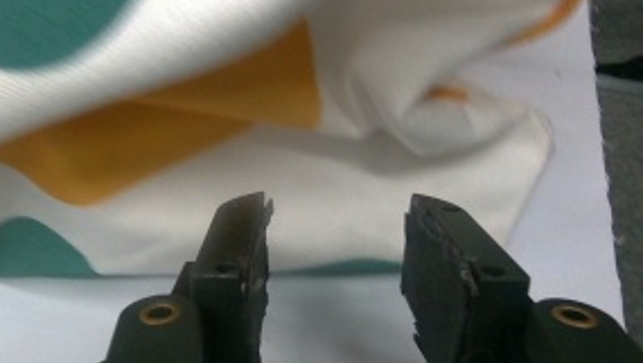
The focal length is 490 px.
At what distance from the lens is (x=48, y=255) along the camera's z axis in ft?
0.49

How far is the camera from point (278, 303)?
0.16m

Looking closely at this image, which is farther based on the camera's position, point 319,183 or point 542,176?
point 542,176

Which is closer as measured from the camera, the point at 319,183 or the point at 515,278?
the point at 515,278

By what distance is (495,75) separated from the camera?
235mm

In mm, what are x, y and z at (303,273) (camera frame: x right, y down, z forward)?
(-6, 32, 169)

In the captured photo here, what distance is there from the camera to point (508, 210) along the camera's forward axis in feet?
0.59

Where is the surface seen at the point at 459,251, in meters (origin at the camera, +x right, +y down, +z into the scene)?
(0.022, 0.011, 0.080)

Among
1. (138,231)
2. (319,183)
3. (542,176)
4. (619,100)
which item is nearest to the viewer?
(138,231)

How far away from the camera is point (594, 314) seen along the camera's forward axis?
70mm

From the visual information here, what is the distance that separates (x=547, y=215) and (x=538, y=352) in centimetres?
13.1

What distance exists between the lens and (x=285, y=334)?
154mm

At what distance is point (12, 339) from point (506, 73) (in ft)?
0.75

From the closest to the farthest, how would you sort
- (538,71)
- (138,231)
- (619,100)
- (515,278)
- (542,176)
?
1. (515,278)
2. (138,231)
3. (542,176)
4. (538,71)
5. (619,100)

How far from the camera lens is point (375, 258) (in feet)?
0.54

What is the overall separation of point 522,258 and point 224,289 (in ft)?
0.43

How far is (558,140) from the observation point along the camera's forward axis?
0.21 metres

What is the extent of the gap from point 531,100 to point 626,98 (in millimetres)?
1176

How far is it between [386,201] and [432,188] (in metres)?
0.02

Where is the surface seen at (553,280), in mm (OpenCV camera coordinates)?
(77, 33, 167)

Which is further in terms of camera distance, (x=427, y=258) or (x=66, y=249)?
(x=66, y=249)

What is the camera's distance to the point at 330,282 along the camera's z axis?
167mm

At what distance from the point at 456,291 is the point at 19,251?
0.453ft
